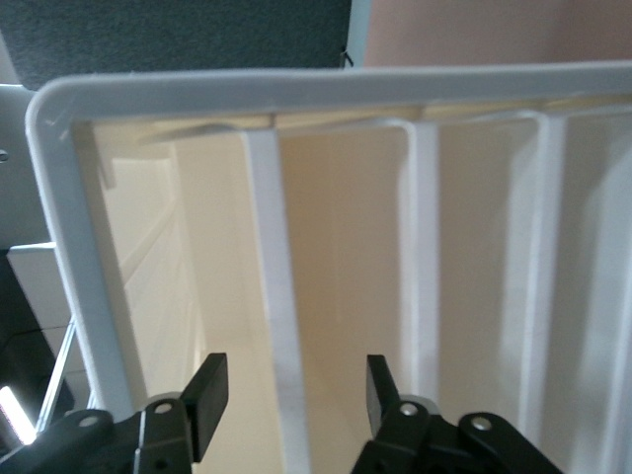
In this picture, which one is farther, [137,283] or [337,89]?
[137,283]

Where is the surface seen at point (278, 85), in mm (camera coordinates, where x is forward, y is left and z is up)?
(134, 14, 55)

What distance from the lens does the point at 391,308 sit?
19.2 centimetres

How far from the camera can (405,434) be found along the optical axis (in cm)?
10.0

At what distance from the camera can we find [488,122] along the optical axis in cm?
17.8

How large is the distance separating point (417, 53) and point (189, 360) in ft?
1.36

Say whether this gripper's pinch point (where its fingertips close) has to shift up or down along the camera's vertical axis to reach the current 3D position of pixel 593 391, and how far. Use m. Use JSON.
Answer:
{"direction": "down", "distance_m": 0.033}

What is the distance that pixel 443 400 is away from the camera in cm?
21.0

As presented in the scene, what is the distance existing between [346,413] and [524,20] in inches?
12.50

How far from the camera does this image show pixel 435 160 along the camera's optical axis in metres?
0.16

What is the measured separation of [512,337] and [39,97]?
0.778ft

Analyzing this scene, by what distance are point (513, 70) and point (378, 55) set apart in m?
0.43

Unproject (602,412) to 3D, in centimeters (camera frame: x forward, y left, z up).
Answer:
(23.9, -17.9, -10.8)

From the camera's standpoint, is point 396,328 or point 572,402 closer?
point 396,328

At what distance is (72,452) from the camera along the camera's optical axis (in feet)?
0.31

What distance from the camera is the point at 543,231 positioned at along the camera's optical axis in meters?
0.19

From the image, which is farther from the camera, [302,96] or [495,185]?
[495,185]

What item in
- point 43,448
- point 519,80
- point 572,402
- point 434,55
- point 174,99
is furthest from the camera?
point 434,55

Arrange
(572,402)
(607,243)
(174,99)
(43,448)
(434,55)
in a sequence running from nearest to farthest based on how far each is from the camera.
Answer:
(43,448)
(174,99)
(607,243)
(572,402)
(434,55)

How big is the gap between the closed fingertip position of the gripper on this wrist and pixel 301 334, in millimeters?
44

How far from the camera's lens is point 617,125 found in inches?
7.96

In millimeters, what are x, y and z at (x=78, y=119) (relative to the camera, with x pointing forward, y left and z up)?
(119, 75, 38)

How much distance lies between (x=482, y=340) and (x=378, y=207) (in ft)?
0.34

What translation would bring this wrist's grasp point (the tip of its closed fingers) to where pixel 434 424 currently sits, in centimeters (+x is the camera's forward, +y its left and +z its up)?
(-4.9, -4.6, 0.7)

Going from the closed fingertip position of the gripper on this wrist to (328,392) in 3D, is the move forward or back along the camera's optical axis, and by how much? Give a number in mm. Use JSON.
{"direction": "forward", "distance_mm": 60}

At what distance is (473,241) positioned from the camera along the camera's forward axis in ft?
0.65

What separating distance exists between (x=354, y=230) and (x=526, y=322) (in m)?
0.11
